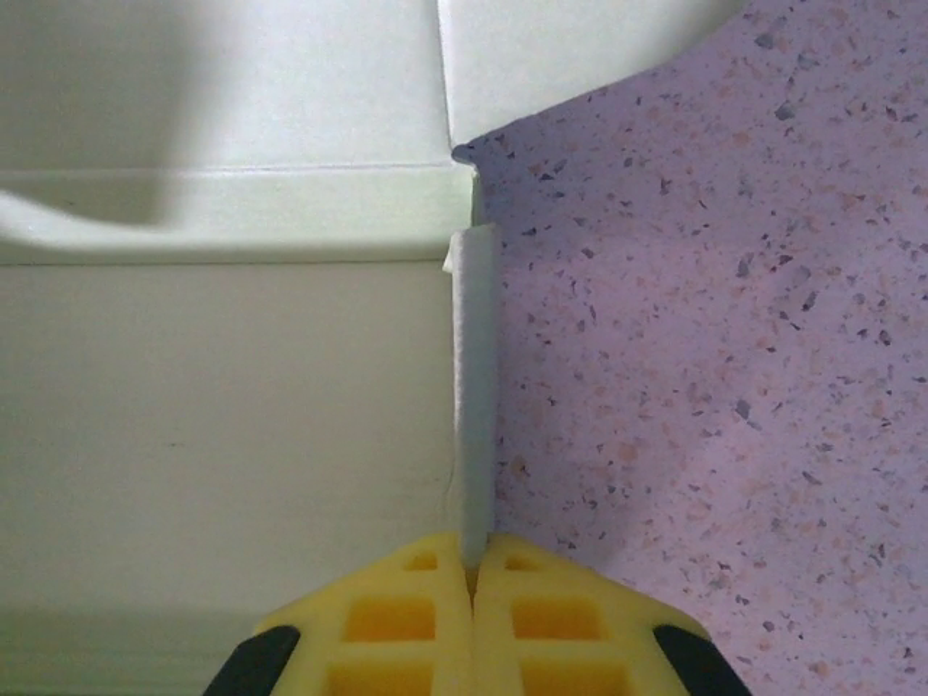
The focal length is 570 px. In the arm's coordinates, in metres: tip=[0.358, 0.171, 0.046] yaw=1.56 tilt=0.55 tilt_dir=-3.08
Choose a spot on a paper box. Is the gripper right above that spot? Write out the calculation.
Paper box: pixel (216, 406)
Going straight down, the gripper lands at: (480, 521)
Gap right in the picture ≈ -0.059 m
Gap up in the picture ≈ 0.025 m
Picture right, in the arm's axes = (cos(yaw), sin(yaw)) = (cos(1.56), sin(1.56)) = (0.011, 1.000)
Picture up, in the arm's axes = (-sin(yaw), cos(yaw)) = (-1.000, 0.011)
Move = gap right · picture right + gap up · picture up = -0.059 · (0.011, 1.000) + 0.025 · (-1.000, 0.011) = (-0.026, -0.059) m
Target = tip + move = (0.358, 0.171) + (-0.026, -0.059) = (0.332, 0.112) m
Length of the move = √((-0.026)² + (-0.059)²) = 0.064 m
Lined up (within 0.02 m)? 0.064 ≥ 0.02, so no
